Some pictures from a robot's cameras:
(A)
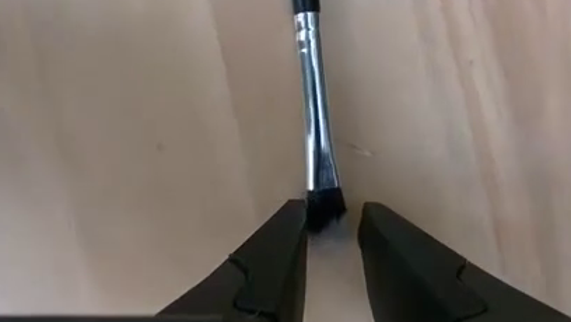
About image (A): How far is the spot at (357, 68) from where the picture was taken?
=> 9.5 centimeters
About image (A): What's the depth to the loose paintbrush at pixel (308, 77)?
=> 9.4 centimeters
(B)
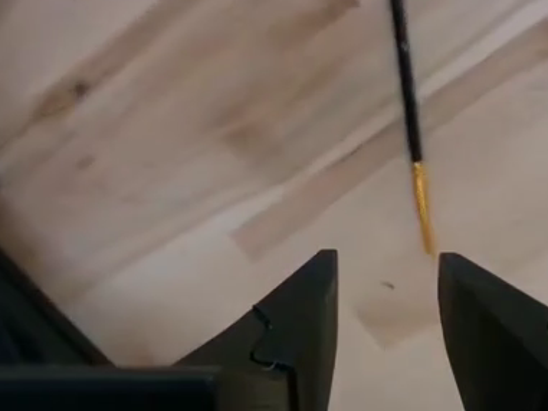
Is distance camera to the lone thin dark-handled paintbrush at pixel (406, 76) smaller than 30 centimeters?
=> yes
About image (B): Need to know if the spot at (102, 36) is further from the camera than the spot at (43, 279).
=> no
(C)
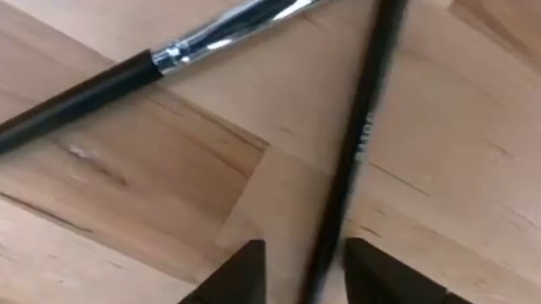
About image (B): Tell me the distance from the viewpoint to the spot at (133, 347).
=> 22.8 centimeters
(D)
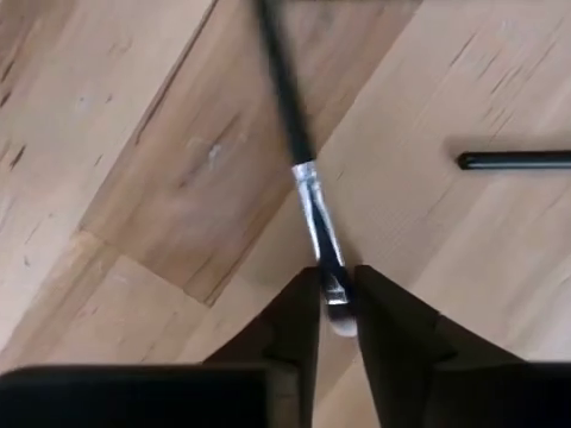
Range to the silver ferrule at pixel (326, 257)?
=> 10.0 centimeters
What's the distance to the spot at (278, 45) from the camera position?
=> 9.1 centimeters
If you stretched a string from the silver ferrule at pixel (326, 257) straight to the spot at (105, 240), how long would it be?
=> 5.8 centimeters
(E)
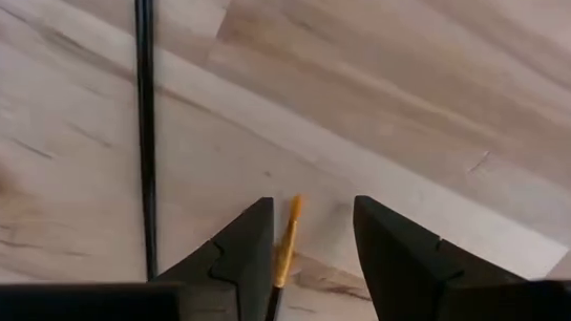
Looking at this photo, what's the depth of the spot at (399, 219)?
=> 8.6 centimeters
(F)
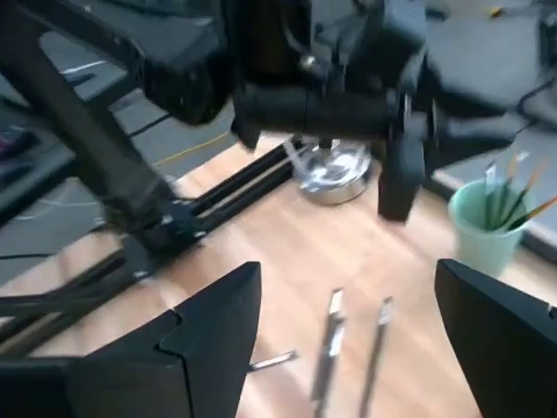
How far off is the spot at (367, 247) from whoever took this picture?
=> 52.9 centimeters
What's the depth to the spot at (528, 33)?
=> 223.0 centimeters
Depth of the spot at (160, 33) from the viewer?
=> 31.0 centimeters
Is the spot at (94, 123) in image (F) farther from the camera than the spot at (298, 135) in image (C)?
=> yes
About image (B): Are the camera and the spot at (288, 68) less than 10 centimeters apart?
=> no
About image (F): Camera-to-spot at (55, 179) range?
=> 83.9 centimeters
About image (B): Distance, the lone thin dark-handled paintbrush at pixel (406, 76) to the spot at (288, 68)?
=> 4.7 centimeters
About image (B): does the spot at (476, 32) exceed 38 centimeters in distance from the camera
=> no
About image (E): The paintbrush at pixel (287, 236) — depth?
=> 12.0 centimeters
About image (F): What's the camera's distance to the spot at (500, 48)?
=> 220.2 centimeters
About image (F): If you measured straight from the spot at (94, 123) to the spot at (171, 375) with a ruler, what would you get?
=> 49.2 centimeters
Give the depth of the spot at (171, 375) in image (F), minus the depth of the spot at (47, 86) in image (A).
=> -4.1 centimeters
